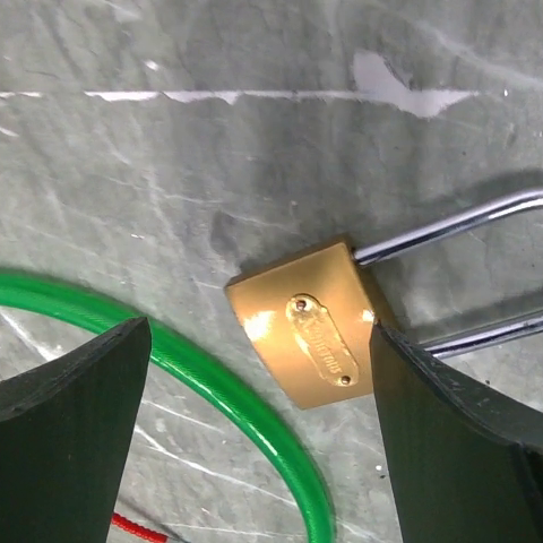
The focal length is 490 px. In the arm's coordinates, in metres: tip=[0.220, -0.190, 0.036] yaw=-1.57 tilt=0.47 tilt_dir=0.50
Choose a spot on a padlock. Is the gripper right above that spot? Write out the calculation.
Padlock: at (317, 334)
Going straight down, the gripper lands at: (269, 313)
Gap right in the image ~ 0.016 m
Gap up in the image ~ -0.006 m
Image right, in the arm's axes = (cos(yaw), sin(yaw)) = (cos(-1.57), sin(-1.57)) = (0.001, -1.000)
Image up, in the arm's axes = (-sin(yaw), cos(yaw)) = (1.000, 0.001)
Move = gap right * image right + gap up * image up = 0.016 * (0.001, -1.000) + (-0.006) * (1.000, 0.001) = (-0.006, -0.016) m
New position = tip + move = (0.220, -0.190) + (-0.006, -0.016) = (0.214, -0.206) m
Length of the move = sqrt((-0.006)**2 + (-0.016)**2) = 0.017 m
Lined up (within 0.02 m)? 0.017 < 0.02, so yes
